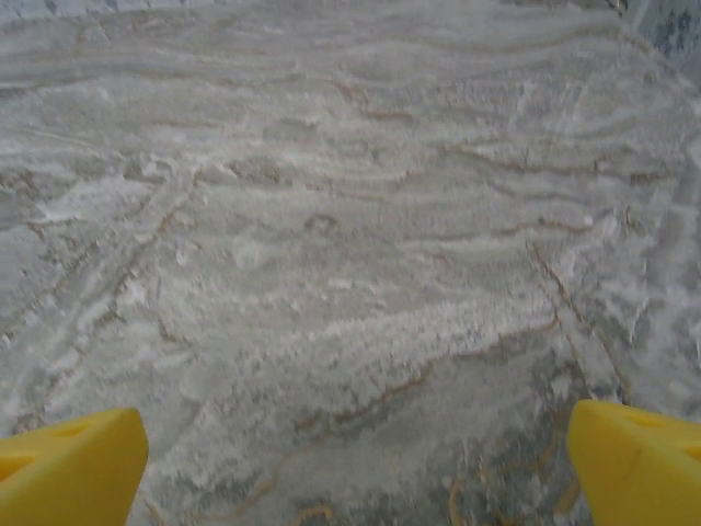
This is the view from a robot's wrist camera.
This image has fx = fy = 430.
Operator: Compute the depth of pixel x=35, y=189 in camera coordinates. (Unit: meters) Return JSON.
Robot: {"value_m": 0.220}
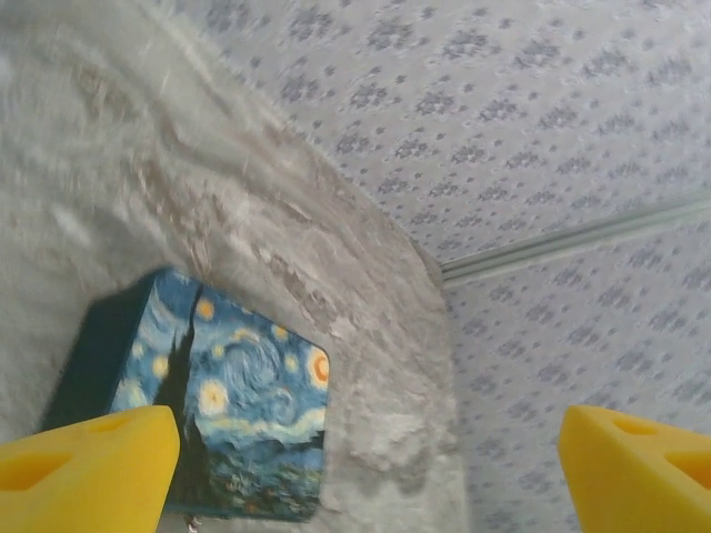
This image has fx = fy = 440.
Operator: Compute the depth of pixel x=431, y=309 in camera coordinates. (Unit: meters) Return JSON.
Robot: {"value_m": 0.800}
